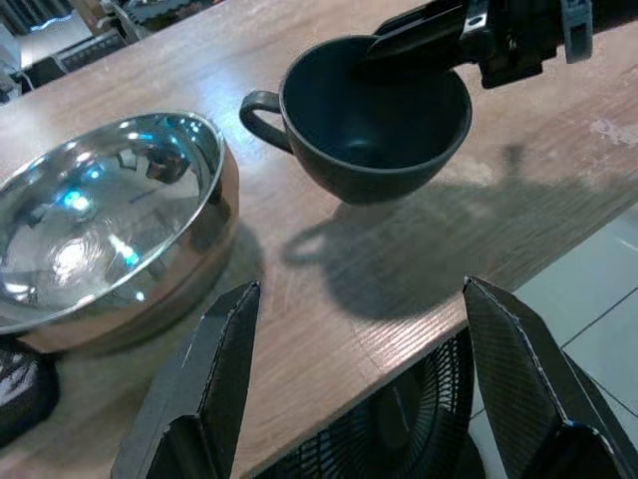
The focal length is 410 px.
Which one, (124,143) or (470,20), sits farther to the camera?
(124,143)

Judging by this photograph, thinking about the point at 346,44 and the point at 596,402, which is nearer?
the point at 596,402

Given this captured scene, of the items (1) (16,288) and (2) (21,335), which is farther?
(1) (16,288)

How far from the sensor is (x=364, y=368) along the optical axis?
0.21m

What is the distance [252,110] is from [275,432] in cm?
18.2

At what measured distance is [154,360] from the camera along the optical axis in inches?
9.36

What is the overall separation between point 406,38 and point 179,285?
0.18m

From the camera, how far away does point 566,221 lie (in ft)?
0.77

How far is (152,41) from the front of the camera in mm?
624

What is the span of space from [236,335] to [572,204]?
23.3 centimetres

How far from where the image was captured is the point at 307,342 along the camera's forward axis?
0.738 feet

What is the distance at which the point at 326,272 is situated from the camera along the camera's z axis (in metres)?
0.25

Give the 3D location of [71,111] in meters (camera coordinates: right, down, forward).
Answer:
(-0.316, -0.159, 0.518)

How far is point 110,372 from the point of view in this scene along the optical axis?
0.787 feet

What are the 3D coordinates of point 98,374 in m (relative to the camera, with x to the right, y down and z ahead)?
(-0.131, 0.081, 0.241)

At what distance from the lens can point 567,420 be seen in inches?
2.48

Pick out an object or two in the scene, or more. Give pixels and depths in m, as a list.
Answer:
- cup (378, 114): 0.267 m

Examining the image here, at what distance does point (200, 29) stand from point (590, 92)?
52.2cm
